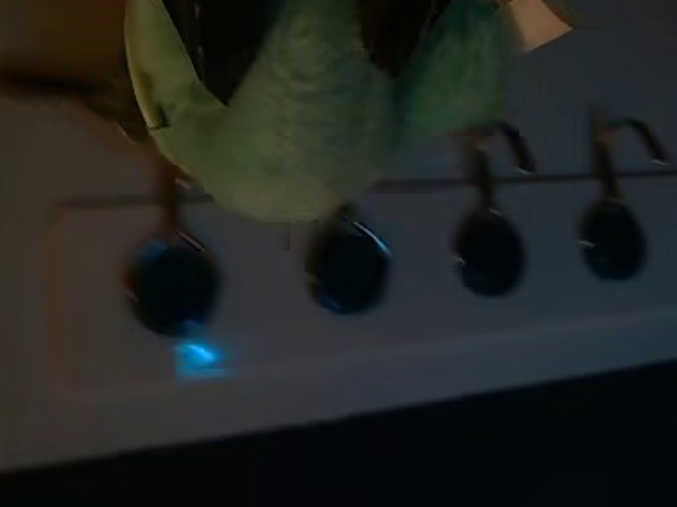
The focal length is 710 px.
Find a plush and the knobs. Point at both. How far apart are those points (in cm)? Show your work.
Plush: pixel (303, 119), depth ≈ 9.2 cm
Knobs: pixel (344, 262), depth ≈ 16.8 cm
Gap across the image ≈ 3.3 cm
Depth gap = 16.8 − 9.2 = 7.6 cm
Straight-line distance = √(gap across the image² + depth gap²) = √(3.3² + 7.6²) = 8.3 cm
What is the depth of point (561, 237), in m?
0.188
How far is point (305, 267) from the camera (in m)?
0.165
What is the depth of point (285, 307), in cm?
16.3
